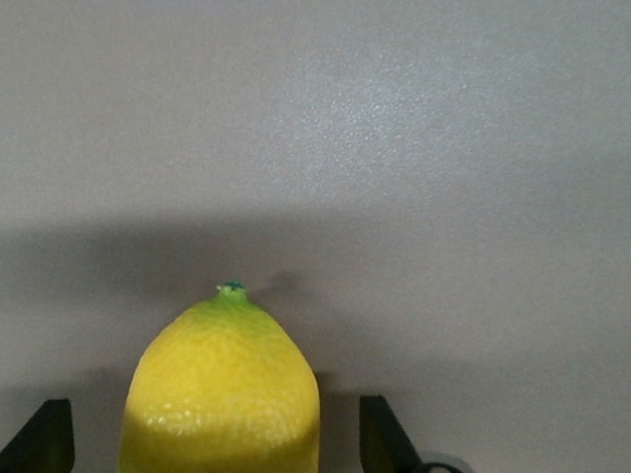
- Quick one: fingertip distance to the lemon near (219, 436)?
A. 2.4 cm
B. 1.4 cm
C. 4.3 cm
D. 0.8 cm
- C
